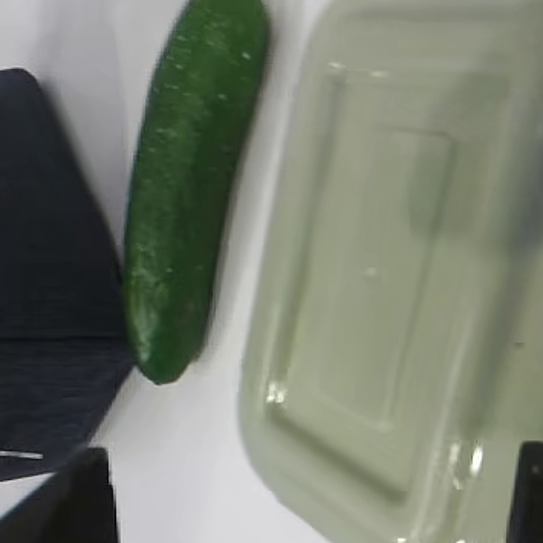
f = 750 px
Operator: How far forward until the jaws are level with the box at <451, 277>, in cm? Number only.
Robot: 5.5
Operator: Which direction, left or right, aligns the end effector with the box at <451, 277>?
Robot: right
